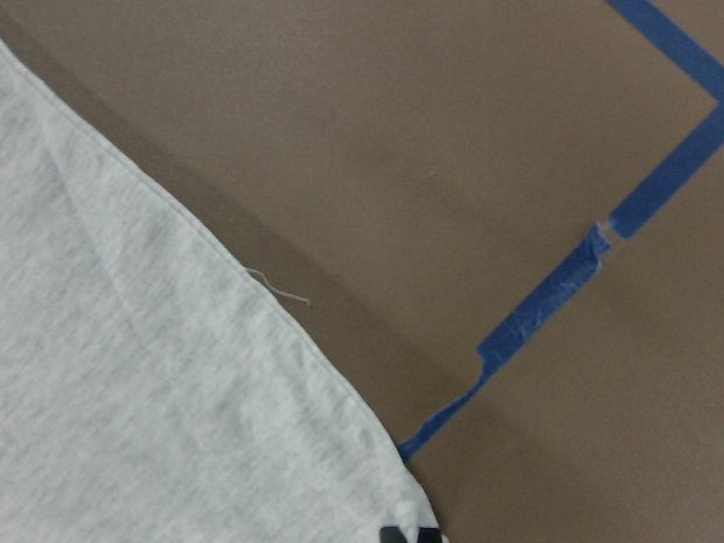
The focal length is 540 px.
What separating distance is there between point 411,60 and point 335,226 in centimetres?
6.4

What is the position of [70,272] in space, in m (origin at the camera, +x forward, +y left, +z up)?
(0.188, 0.102, 0.000)

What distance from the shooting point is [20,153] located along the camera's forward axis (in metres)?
0.192

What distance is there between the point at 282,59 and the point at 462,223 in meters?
0.086

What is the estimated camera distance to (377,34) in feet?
0.618

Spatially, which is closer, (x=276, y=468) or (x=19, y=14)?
(x=276, y=468)

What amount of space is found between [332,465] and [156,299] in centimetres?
8.2

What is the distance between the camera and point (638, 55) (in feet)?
0.593

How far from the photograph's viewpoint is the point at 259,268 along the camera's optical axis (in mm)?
186

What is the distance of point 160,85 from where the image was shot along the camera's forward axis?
0.634 feet

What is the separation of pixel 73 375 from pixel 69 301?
1.02 inches

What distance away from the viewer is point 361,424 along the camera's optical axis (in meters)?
0.175

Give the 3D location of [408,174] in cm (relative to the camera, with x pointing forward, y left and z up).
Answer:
(18.4, -1.6, 3.3)

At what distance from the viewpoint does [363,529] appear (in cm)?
17.4

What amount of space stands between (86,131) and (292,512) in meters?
0.149

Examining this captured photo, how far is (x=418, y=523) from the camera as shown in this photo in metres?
0.170

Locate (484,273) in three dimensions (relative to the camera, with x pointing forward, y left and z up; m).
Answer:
(0.180, -0.041, -0.001)

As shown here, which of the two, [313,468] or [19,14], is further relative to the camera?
[19,14]

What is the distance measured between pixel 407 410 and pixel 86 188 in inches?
5.33

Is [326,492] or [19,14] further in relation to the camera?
[19,14]

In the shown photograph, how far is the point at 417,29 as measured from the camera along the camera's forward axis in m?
0.187
